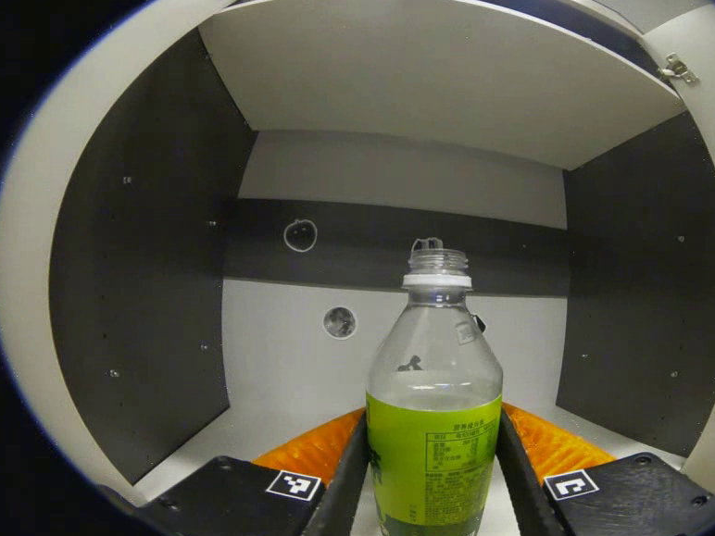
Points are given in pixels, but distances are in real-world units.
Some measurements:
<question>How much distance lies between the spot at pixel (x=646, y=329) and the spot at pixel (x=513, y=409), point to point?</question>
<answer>23.0 cm</answer>
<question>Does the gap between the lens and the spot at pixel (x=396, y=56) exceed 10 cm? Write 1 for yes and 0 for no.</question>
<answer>1</answer>
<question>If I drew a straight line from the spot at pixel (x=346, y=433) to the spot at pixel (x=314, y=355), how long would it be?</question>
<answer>23.8 cm</answer>
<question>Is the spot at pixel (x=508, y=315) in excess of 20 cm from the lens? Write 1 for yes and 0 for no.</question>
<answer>1</answer>
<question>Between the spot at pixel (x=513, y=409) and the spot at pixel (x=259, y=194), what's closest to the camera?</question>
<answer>the spot at pixel (x=513, y=409)</answer>
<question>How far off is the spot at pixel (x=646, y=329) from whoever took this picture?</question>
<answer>19.2 cm</answer>
